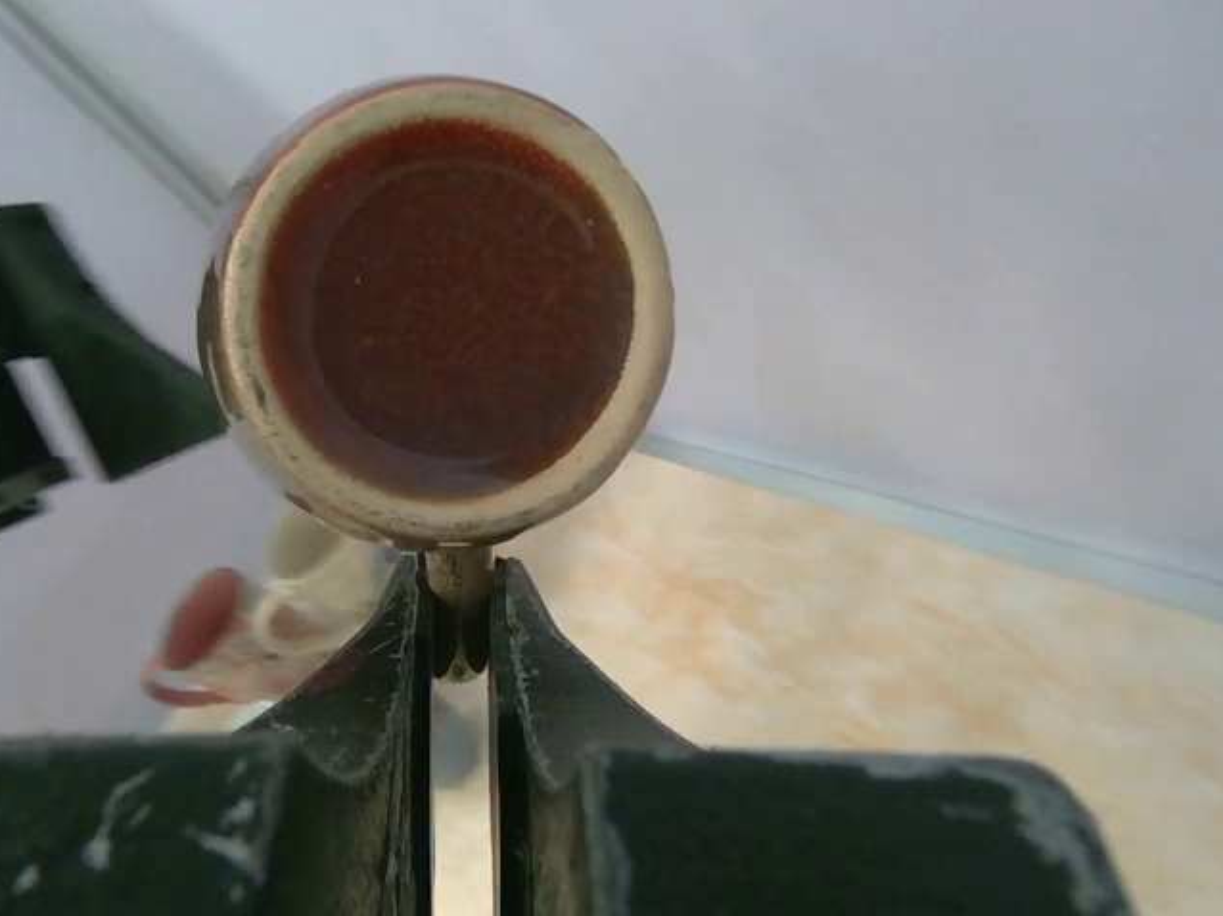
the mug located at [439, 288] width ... 5.5 cm
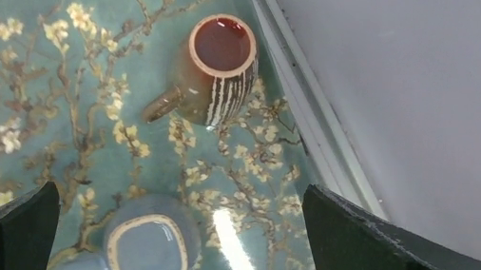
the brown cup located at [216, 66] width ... 5.6 cm
